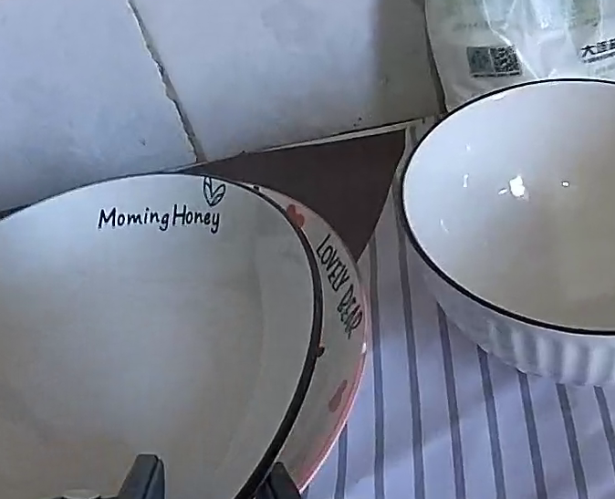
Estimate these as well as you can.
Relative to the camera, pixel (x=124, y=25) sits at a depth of 13.0 in.
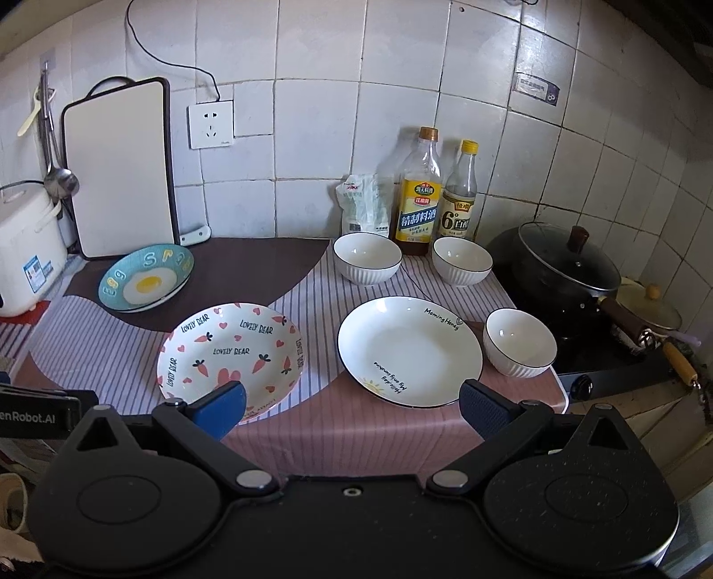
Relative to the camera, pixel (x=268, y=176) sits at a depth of 24.0 in.
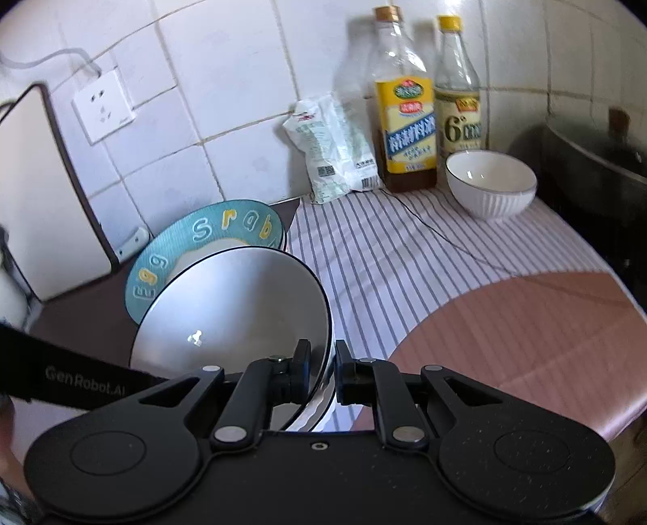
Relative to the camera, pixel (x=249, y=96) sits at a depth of 13.8 in.
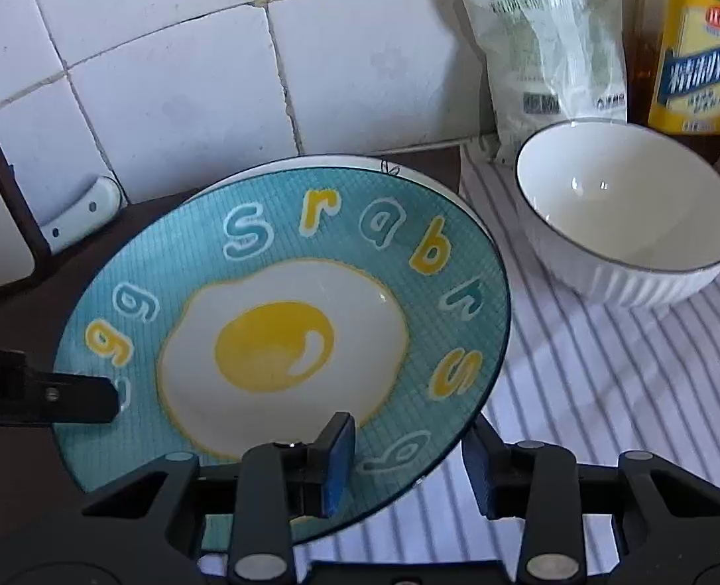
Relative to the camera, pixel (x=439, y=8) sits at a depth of 11.2 in.
